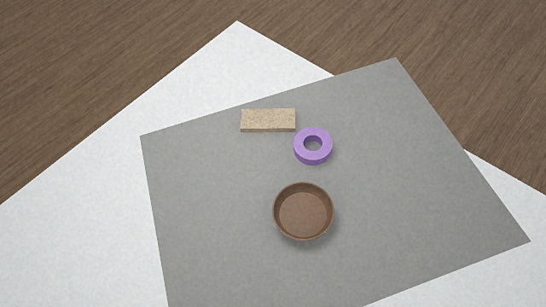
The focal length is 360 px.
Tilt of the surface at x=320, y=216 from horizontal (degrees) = 0
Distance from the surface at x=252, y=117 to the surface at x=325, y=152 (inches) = 5.9
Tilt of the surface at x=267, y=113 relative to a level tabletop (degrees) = 0
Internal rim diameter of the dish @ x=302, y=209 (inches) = 3.5
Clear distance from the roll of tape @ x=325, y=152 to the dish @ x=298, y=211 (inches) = 1.7
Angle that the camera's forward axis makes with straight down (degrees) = 31
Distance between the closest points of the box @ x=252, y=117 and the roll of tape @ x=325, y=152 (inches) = 0.5
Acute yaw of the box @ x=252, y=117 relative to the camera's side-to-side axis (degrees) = 2
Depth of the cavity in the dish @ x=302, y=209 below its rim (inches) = 0.7
